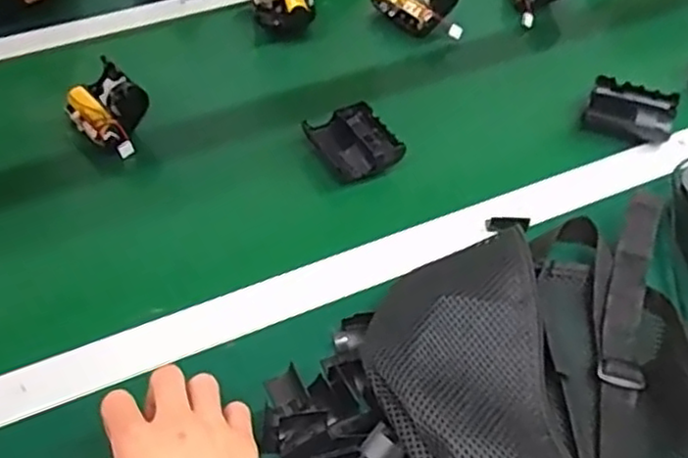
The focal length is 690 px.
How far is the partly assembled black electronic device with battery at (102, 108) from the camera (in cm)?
64.8
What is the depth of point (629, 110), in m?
0.642
